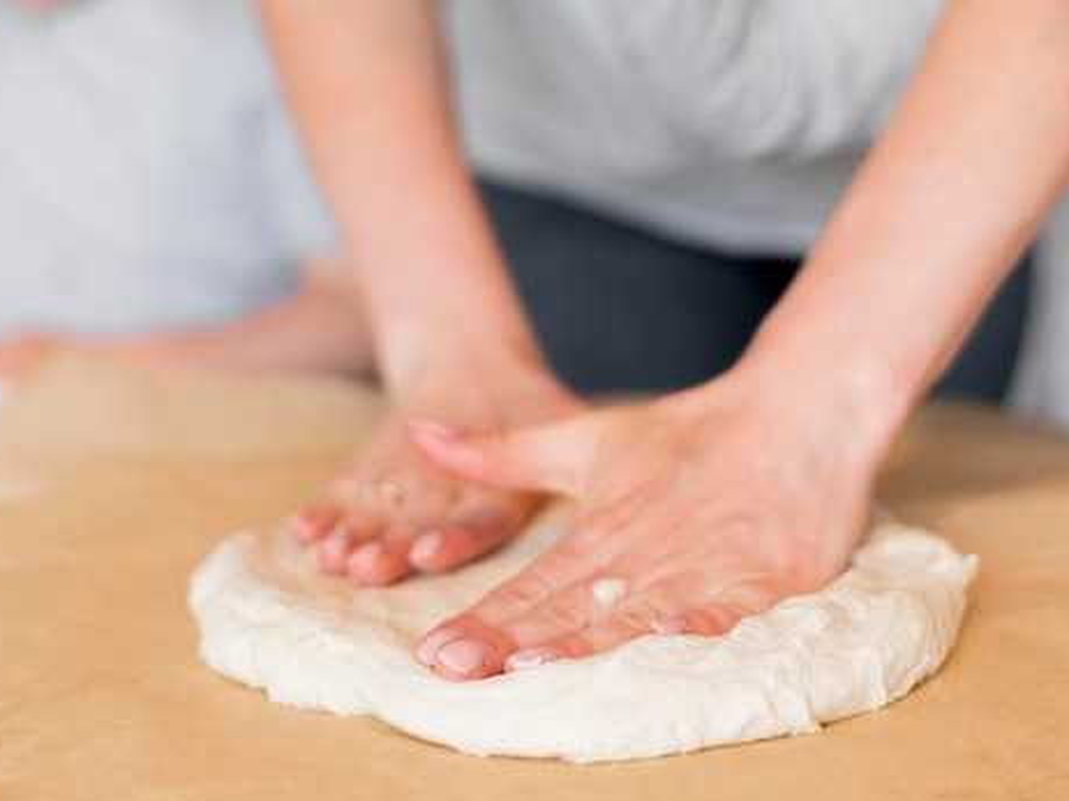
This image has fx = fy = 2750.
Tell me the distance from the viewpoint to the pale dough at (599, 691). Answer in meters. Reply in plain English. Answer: The camera is separated from the pale dough at (599, 691) by 0.967 meters.
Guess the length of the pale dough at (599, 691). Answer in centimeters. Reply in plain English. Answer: The maximum extent of the pale dough at (599, 691) is roughly 27.0 centimeters.
